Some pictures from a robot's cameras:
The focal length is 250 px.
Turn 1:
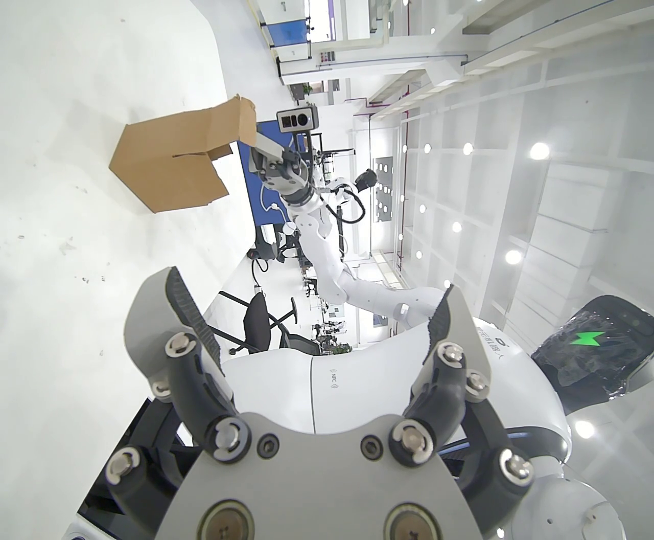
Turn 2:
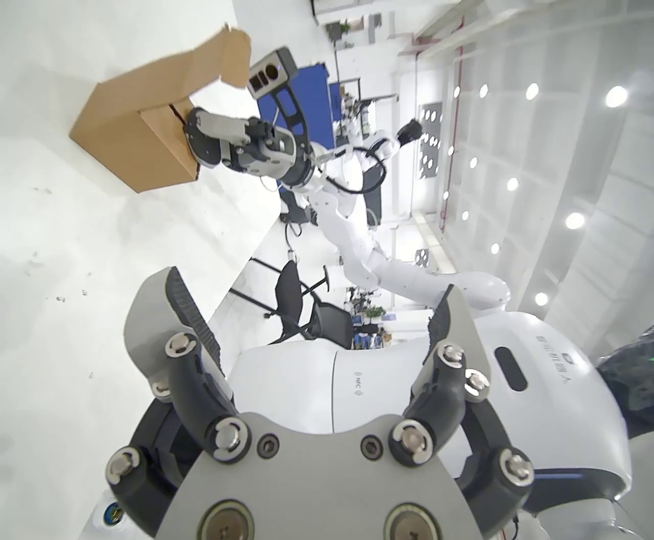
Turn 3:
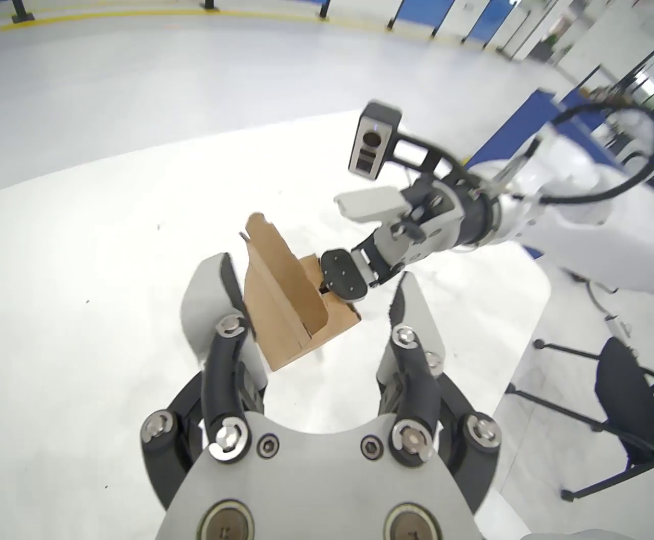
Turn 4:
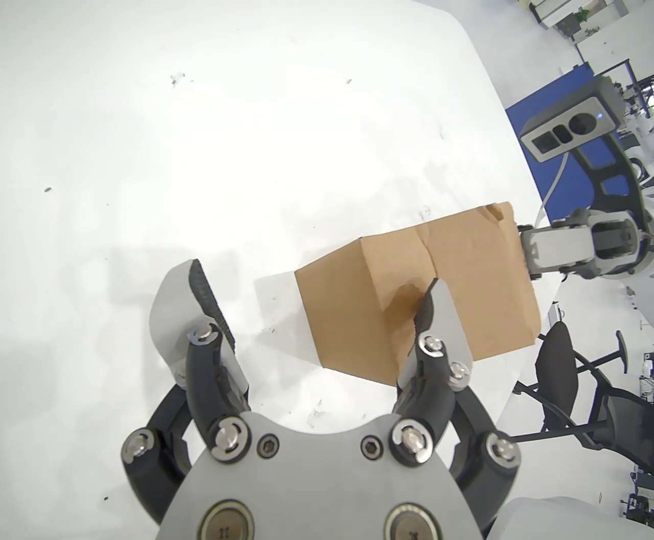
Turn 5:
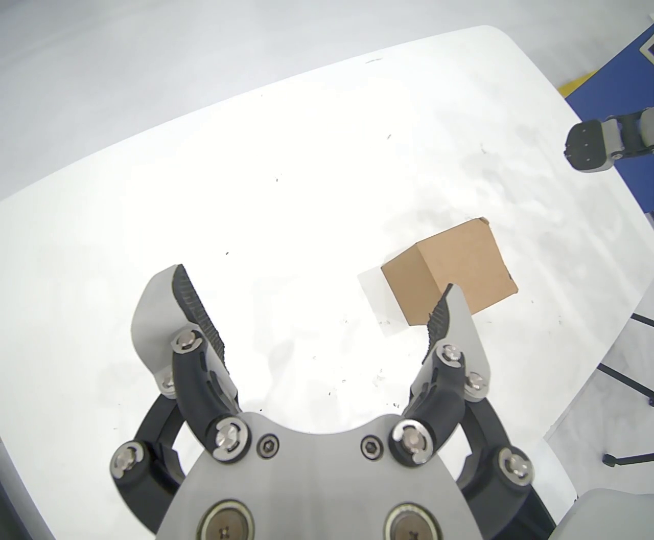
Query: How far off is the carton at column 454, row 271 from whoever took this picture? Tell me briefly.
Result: Approximately 0.7 feet.
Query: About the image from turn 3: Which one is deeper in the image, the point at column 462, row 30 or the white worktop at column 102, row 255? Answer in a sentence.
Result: That's the point at column 462, row 30.
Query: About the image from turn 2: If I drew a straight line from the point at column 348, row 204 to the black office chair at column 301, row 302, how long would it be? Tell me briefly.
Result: Roughly 4.7 feet.
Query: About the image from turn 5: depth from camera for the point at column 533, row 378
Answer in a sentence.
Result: It's roughly 1.0 feet from the lens.
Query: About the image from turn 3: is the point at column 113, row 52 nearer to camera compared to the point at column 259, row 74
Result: Yes.
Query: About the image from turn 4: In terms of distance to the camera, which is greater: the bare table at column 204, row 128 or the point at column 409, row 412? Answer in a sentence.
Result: That's the bare table at column 204, row 128.
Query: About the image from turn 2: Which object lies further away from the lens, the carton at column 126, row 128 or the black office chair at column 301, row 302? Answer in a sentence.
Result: The black office chair, it's more distant.
